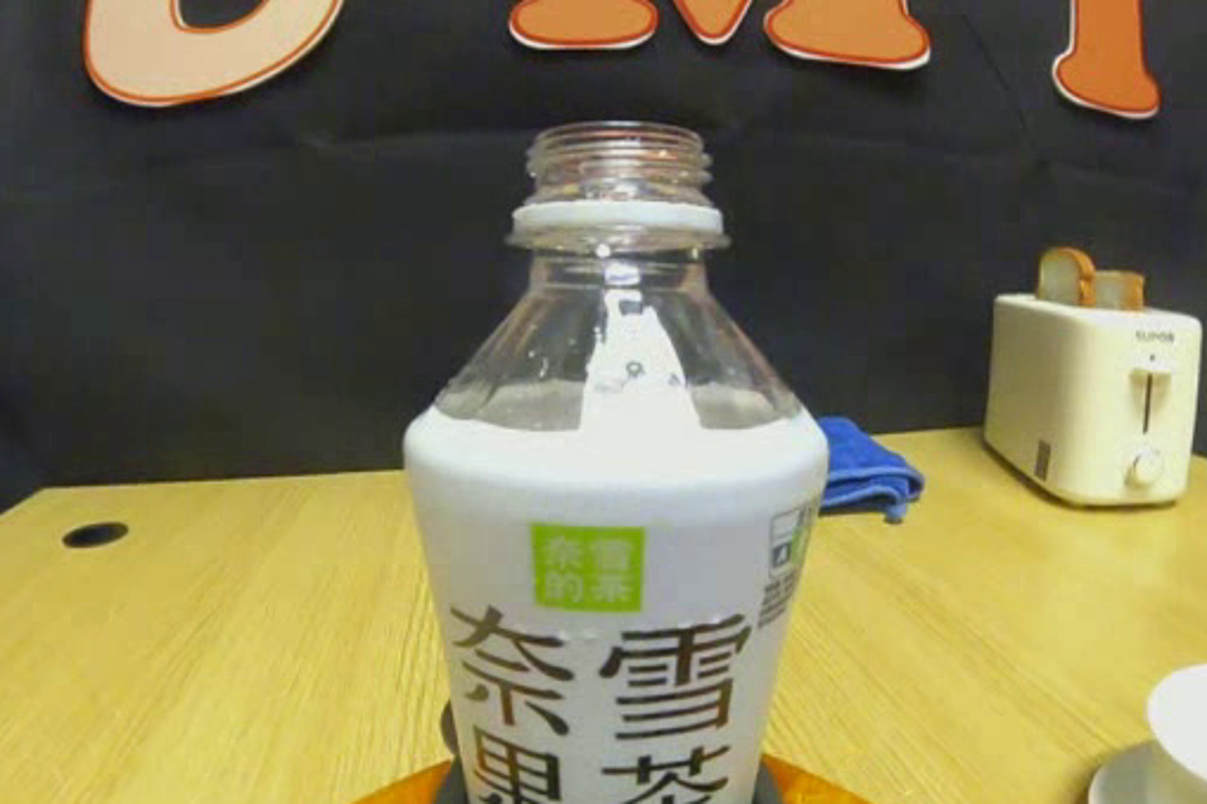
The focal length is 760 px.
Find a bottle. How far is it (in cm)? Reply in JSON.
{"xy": [617, 447], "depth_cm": 8.8}
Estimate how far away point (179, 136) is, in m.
0.52
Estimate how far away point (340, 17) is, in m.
0.51
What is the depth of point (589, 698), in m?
0.10
